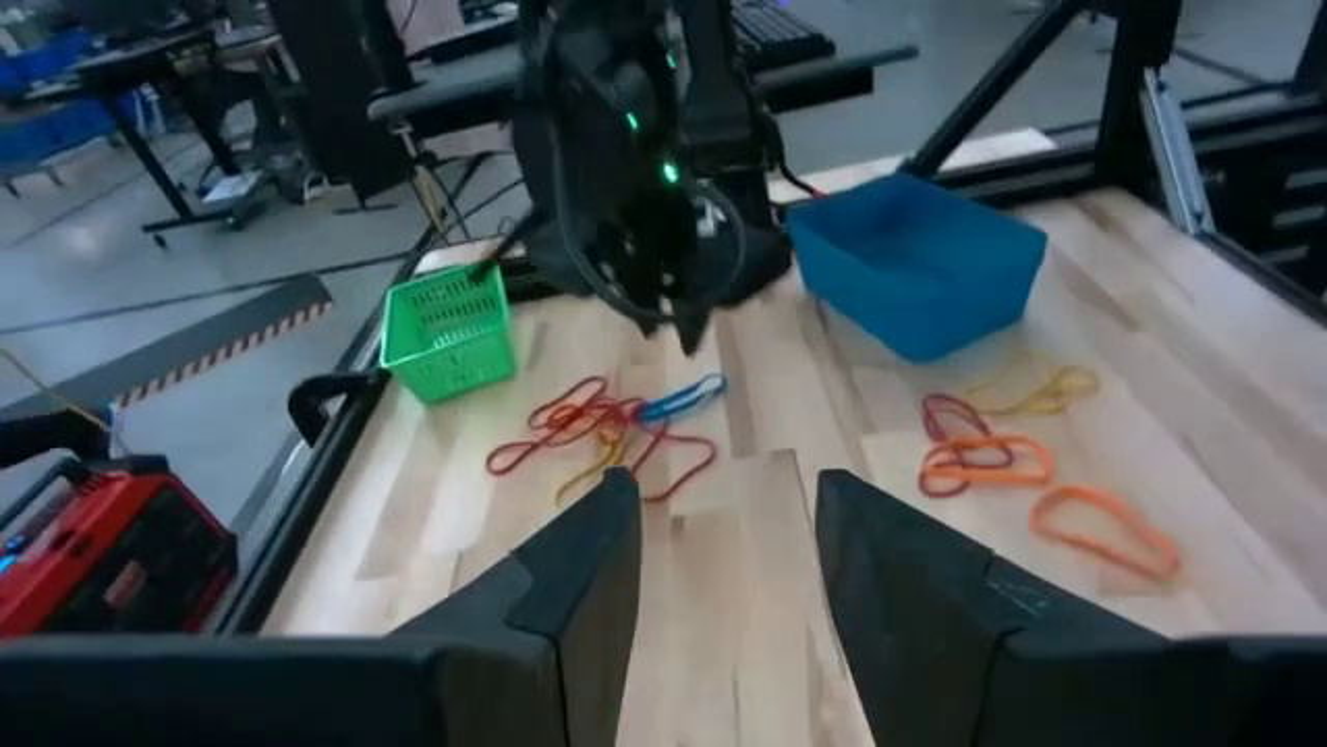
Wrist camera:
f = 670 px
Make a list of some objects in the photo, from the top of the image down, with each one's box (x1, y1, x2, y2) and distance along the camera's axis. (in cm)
1. blue plastic bin: [48, 102, 100, 149]; 472.5 cm
2. blue plastic bin: [788, 174, 1047, 363]; 59.0 cm
3. green plastic basket: [379, 266, 516, 405]; 69.0 cm
4. yellow string: [964, 351, 1099, 417]; 45.1 cm
5. blue hair tie: [637, 374, 728, 423]; 51.4 cm
6. red string: [485, 376, 717, 502]; 54.0 cm
7. red string: [919, 394, 1016, 498]; 46.1 cm
8. yellow string: [556, 425, 628, 508]; 50.1 cm
9. orange rubber band: [921, 434, 1055, 488]; 42.0 cm
10. red black machine: [0, 457, 236, 637]; 137.9 cm
11. orange rubber band: [1028, 486, 1180, 583]; 34.5 cm

